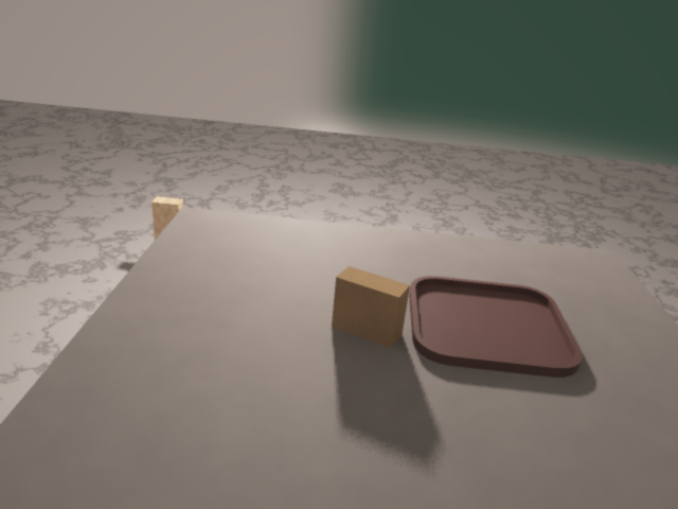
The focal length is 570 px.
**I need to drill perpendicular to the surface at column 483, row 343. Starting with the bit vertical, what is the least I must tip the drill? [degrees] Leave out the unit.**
0

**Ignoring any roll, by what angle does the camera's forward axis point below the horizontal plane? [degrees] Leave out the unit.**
26

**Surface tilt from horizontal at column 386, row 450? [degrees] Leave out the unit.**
0

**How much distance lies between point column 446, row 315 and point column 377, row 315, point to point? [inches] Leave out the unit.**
5.1

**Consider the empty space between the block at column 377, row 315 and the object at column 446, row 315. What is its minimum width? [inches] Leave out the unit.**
0.5

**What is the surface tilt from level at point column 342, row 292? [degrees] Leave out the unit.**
90

